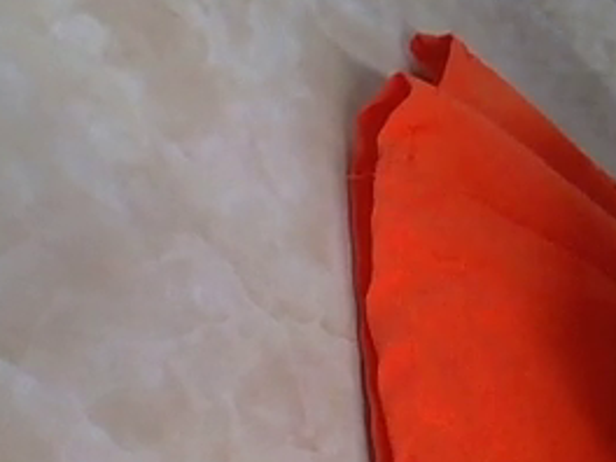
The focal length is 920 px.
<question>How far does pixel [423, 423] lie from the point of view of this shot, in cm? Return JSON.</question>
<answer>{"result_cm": 32.2}</answer>
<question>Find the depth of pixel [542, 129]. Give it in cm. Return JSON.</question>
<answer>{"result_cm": 43.6}</answer>
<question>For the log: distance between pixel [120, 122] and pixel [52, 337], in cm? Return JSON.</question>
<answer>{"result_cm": 7.5}</answer>
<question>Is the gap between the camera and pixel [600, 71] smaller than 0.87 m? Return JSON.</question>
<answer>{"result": true}</answer>
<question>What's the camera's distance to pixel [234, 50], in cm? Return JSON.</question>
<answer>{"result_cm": 33.1}</answer>
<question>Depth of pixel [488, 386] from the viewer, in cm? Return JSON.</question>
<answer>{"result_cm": 35.1}</answer>
